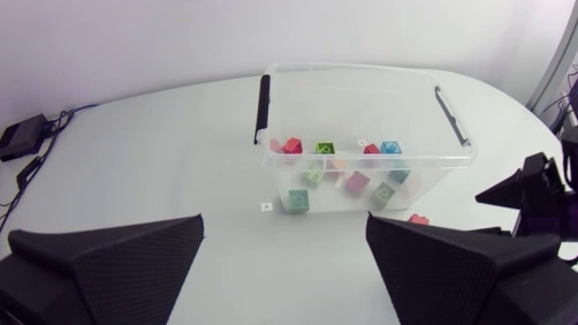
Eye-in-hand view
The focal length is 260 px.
Q1. Work out how far the container at (355, 72) is from point (382, 318).
(A) 218 millimetres
(B) 72 millimetres
(C) 379 millimetres
(D) 125 millimetres
A1. (C) 379 millimetres

Q2. Not the pixel distance, the real one: how far is point (464, 152) from point (256, 20)?
(A) 510 millimetres
(B) 768 millimetres
(C) 1741 millimetres
(D) 1156 millimetres
A2. (A) 510 millimetres

Q3. Report the depth value at the container at (355, 72).
(A) 386 millimetres
(B) 97 millimetres
(C) 153 millimetres
(D) 243 millimetres
A3. (A) 386 millimetres

Q4. What depth would a depth sensor at the camera report for point (256, 20)?
(A) 2661 millimetres
(B) 1564 millimetres
(C) 920 millimetres
(D) 541 millimetres
A4. (D) 541 millimetres

Q5. Distance from point (211, 203) to point (233, 233)?
(A) 70 millimetres
(B) 102 millimetres
A5. (A) 70 millimetres

